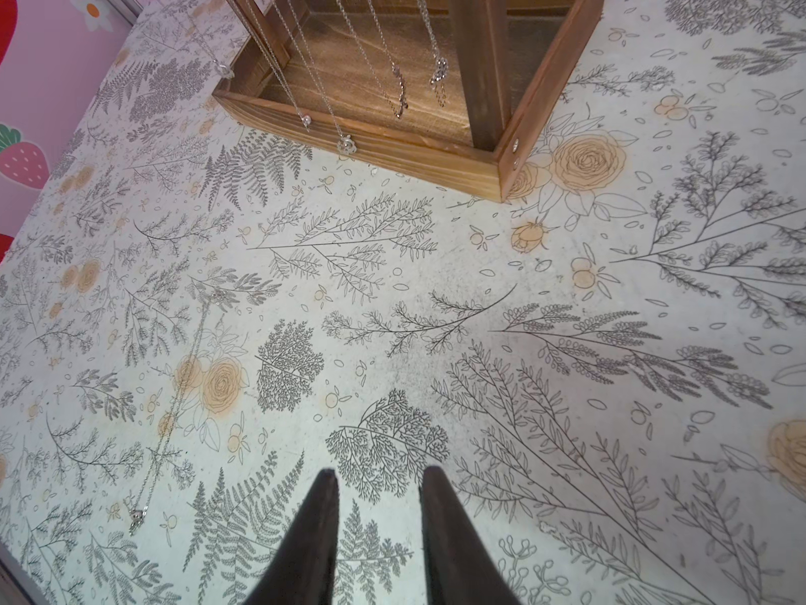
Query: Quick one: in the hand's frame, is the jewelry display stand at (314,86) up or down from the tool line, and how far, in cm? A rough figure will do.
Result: up: 11
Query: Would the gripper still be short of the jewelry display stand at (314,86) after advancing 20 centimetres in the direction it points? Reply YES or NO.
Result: YES
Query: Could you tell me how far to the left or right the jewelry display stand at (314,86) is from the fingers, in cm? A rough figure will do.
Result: left: 7
